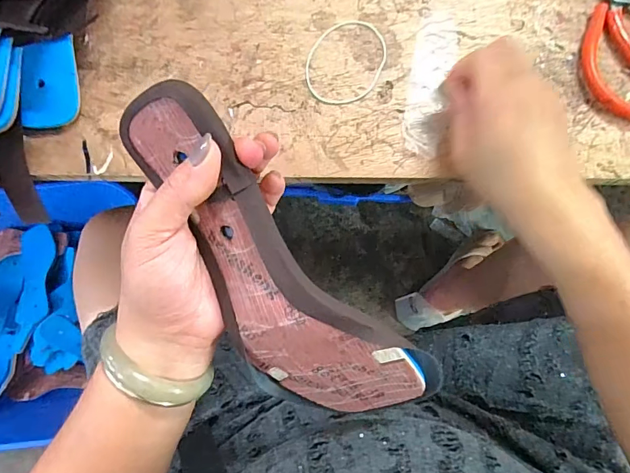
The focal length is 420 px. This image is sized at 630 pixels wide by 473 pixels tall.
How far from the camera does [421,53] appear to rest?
1.139 ft

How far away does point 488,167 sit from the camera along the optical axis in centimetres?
27.4

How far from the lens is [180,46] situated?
1.159ft

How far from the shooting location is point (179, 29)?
35.7cm

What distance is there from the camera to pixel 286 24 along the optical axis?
0.356 m

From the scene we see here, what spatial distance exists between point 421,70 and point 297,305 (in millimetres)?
230

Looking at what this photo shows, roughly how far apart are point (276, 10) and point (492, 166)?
0.227 m

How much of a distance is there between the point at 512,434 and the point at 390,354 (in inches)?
7.92

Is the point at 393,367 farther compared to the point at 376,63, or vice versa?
the point at 376,63

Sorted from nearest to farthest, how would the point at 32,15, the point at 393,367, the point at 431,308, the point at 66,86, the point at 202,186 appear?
1. the point at 202,186
2. the point at 393,367
3. the point at 32,15
4. the point at 66,86
5. the point at 431,308

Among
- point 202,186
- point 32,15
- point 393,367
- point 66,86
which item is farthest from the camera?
point 66,86

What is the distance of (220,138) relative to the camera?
0.697ft

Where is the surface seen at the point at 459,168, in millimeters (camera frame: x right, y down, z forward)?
(101, -47, 293)

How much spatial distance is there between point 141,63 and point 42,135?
98 mm

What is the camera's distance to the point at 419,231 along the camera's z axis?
1013 millimetres

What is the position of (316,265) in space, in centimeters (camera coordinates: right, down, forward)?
(0.3, 7.0, 102.0)

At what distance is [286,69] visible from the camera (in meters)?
0.347

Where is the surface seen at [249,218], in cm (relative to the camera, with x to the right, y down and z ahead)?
(-3.5, -0.9, 22.2)

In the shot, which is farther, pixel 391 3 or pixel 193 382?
pixel 391 3

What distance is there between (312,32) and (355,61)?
0.148 ft

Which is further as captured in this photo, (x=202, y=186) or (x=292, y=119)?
(x=292, y=119)

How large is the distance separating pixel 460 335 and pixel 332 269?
1.907 feet

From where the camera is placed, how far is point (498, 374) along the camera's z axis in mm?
422
